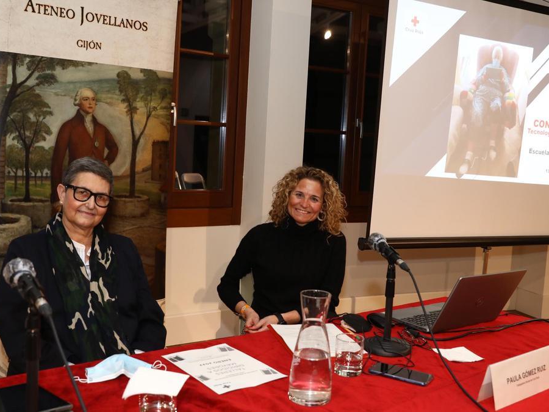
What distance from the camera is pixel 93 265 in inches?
75.2

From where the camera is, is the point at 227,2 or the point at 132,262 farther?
the point at 227,2

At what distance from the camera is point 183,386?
1327 mm

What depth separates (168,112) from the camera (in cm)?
296

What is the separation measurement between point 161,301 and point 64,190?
4.36 ft

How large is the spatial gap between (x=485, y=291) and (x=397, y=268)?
2.26 metres

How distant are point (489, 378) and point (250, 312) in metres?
1.23

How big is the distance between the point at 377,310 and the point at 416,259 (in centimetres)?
249

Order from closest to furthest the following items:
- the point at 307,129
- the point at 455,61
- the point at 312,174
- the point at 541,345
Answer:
the point at 541,345
the point at 312,174
the point at 455,61
the point at 307,129

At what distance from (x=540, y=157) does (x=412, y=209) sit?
1070mm

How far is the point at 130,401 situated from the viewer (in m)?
1.25

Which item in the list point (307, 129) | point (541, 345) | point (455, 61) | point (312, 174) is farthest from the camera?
point (307, 129)

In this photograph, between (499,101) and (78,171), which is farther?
(499,101)

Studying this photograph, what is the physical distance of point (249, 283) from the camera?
2.75 m

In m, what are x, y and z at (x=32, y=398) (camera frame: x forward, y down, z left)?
(0.94, 0.33, 0.41)

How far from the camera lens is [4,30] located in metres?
2.44

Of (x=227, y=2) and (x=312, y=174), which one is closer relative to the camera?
(x=312, y=174)

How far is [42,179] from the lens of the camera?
2642mm

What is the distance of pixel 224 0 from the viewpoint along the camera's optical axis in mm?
3687

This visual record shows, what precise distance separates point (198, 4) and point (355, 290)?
2.38 meters

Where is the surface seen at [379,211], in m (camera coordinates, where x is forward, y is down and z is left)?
(3.28, 0.03, -0.62)

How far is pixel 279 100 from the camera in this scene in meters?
3.56

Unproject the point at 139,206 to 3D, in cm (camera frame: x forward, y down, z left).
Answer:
(297, 0, 72)
